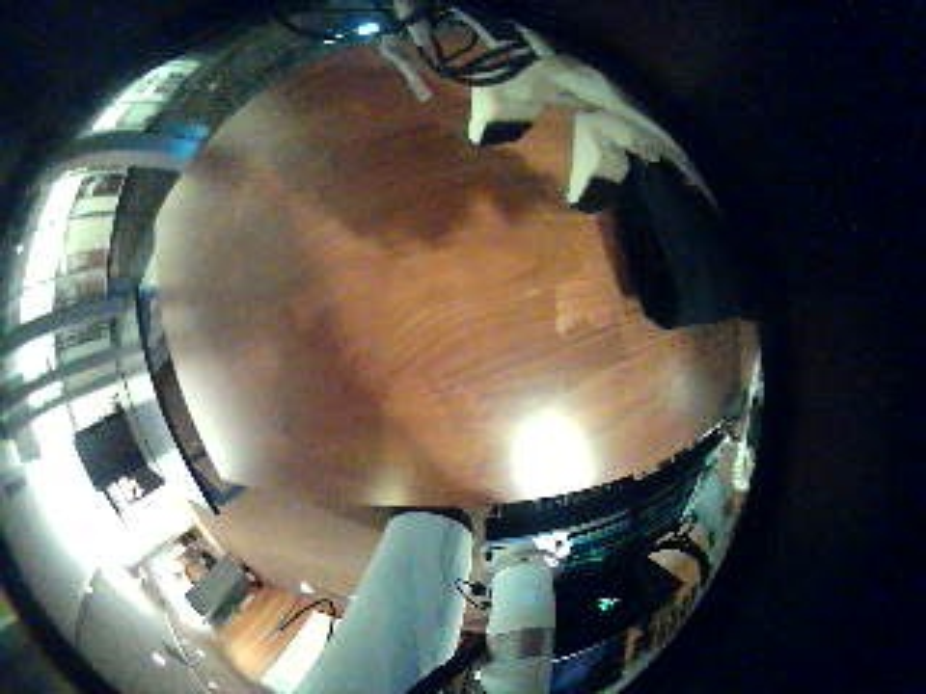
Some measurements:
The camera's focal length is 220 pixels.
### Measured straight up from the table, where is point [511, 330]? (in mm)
0

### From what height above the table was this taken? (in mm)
156

